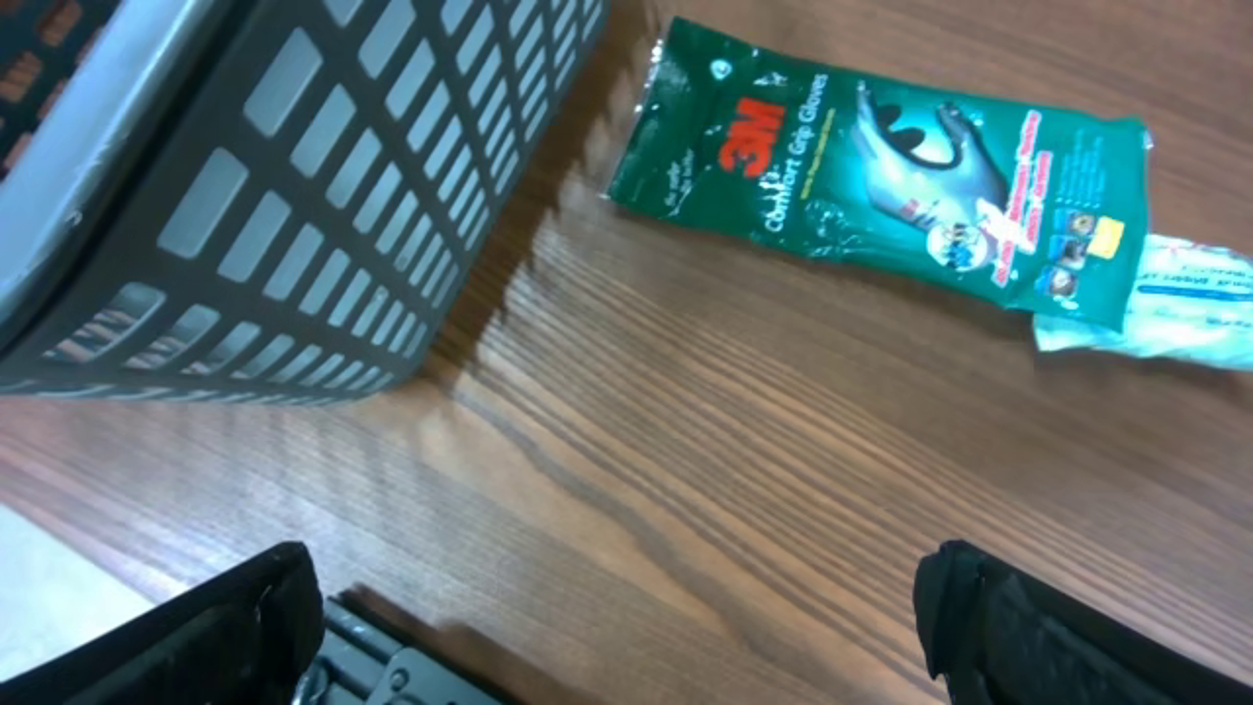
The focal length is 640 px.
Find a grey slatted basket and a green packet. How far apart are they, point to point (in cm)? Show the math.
Grey slatted basket: at (259, 277), depth ≈ 18.7 cm
Green packet: at (972, 192), depth ≈ 36.6 cm
Difference in the image plane ≈ 31.6 cm
Depth difference = 36.6 - 18.7 = 17.9 cm
Distance = sqrt(difference in the image plane^2 + depth difference^2) = sqrt(31.6^2 + 17.9^2) = 36.3 cm
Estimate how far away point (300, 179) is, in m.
0.18
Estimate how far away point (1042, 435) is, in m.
0.36
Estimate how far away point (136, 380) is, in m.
0.17
